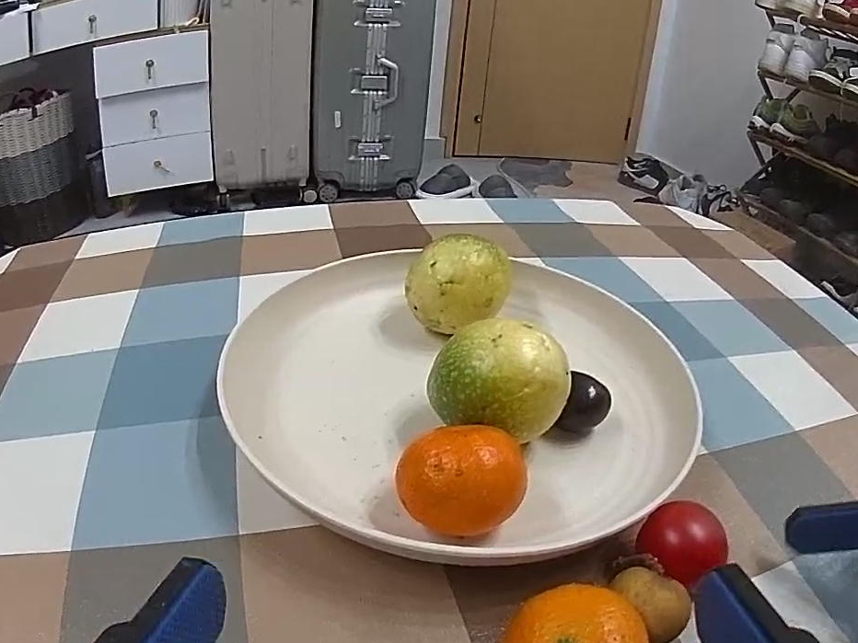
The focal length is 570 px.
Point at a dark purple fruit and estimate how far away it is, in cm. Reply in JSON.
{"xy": [590, 402], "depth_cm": 25.1}
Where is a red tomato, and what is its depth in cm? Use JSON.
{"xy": [682, 535], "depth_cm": 18.7}
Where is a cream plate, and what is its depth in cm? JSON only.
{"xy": [324, 373], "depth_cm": 28.1}
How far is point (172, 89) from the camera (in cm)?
142.8
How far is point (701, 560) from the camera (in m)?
0.182
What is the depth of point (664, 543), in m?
0.188
